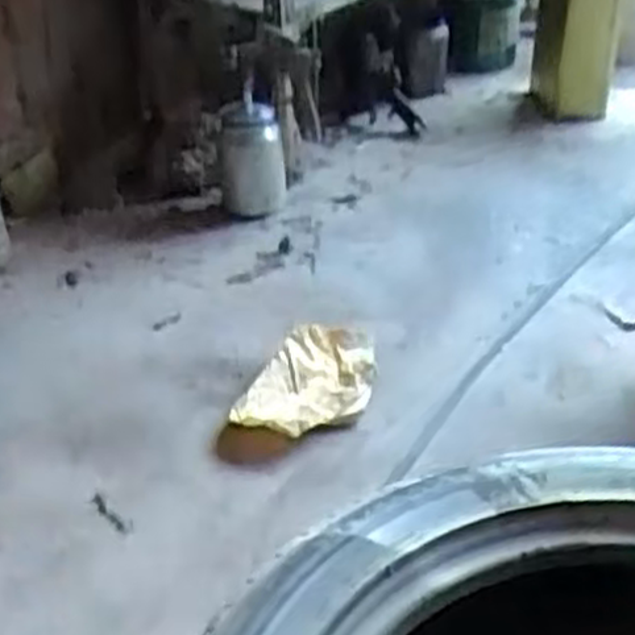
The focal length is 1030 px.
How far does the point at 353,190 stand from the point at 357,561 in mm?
968

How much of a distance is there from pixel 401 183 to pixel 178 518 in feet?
2.518

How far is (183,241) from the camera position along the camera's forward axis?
1508mm

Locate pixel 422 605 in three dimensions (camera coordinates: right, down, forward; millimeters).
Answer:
(68, 186, 663)

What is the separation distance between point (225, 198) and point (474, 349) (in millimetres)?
515

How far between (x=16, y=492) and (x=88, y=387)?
0.631ft

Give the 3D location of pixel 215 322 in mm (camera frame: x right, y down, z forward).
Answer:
(-130, 6, 1309)

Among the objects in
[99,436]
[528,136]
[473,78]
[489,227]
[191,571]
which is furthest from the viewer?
[473,78]

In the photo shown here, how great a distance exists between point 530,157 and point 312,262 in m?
0.404

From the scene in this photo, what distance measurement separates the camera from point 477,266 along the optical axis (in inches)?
53.84

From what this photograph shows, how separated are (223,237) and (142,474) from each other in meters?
0.522

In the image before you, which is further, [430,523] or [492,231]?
[492,231]

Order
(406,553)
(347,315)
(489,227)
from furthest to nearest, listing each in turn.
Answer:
(489,227) → (347,315) → (406,553)

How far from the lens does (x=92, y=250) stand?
59.07 inches

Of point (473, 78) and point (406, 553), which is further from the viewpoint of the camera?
point (473, 78)

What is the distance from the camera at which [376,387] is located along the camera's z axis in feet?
3.811

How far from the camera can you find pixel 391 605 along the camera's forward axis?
0.651 m

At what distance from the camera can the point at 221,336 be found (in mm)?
1295

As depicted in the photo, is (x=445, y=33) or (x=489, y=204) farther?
(x=445, y=33)

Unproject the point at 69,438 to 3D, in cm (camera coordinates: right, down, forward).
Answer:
(-28.2, 13.7, 115.3)

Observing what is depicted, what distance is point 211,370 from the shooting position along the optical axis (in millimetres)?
1197

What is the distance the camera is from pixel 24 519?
1.013 m

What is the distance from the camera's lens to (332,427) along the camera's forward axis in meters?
1.089
